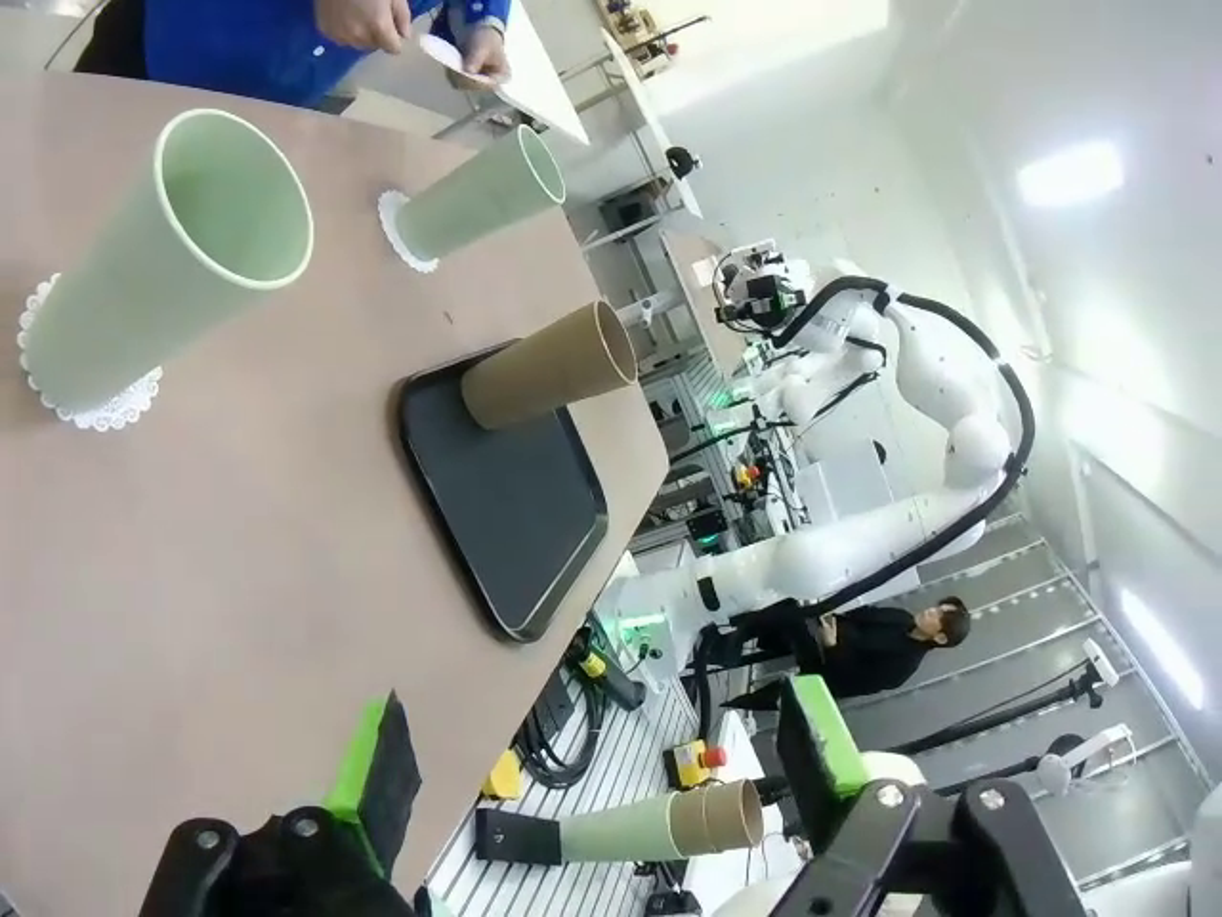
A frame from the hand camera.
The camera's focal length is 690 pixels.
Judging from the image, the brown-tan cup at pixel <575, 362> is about 6.5 inches long.
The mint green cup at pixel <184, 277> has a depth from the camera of 8.3 inches.
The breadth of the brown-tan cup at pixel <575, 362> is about 2.8 inches.
